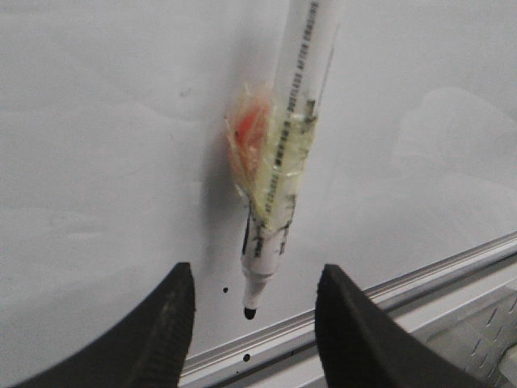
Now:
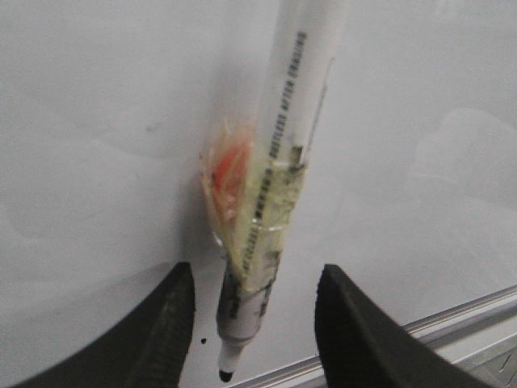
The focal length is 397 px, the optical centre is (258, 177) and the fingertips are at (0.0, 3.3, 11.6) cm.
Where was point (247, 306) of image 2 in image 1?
[270, 244]
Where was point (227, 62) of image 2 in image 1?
[246, 34]
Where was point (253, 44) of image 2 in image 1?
[269, 18]
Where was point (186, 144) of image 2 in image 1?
[212, 107]
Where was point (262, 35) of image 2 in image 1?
[276, 10]
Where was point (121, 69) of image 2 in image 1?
[158, 42]
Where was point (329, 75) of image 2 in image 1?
[336, 38]
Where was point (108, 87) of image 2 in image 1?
[147, 58]
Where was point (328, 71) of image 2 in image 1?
[335, 34]
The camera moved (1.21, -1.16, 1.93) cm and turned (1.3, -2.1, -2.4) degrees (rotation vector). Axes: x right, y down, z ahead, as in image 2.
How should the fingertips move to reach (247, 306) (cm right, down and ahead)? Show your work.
Match in image 1: (270, 244)
Lens distortion: small
With the camera's turn undone = (270, 244) rotated by (-1.3, 2.1, 2.4) degrees = (282, 254)
Shift in y = 254 − 306 = -52 px
Pixels from centre = 254 − 177 = 77 px
Depth = (focal length × move down − pixels from centre × move ahead) / shift = (397 × (-1.16) − 77 × 1.93) / (-52) = (-460.52 − 148.61) / (-52) = -609.13 / (-52) = 11.7 cm
Right of the camera = (x − centre x) × depth / focal length = (247 − 258) × 11.7 / 397 = -0.3 cm
Down from the camera = (y − centre y) × depth / focal length = (306 − 177) × 11.7 / 397 = 3.8 cm
From the fingertips = (right, down, depth) − fingertips = (-0.3, 3.8, 11.7) − (0.0, 3.3, 11.6) = (-0.3, 0.5, 0.1) cm
Is that point where the fingertips would close? yes
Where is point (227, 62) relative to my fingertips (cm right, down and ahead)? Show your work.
Match in image 1: (246, 34)
Lens distortion: small
With the camera's turn undone = (246, 34) rotated by (-1.3, 2.1, 2.4) degrees = (266, 44)
Shift in x = 266 − 227 = 39 px
Pixels from centre = 266 − 258 = 8 px
Depth = (focal length × move right − pixels from centre × move ahead) / shift = (397 × 1.21 − 8 × 1.93) / 39 = (480.37 − 15.44) / 39 = 464.93 / 39 = 11.9 cm
Right of the camera = (x − centre x) × depth / focal length = (227 − 258) × 11.9 / 397 = -0.9 cm
Down from the camera = (y − centre y) × depth / focal length = (62 − 177) × 11.9 / 397 = -3.4 cm
From the fingertips = (right, down, depth) − fingertips = (-0.9, -3.4, 11.9) − (0.0, 3.3, 11.6) = (-0.9, -6.7, 0.3) cm
Is that point where the fingertips would close? no
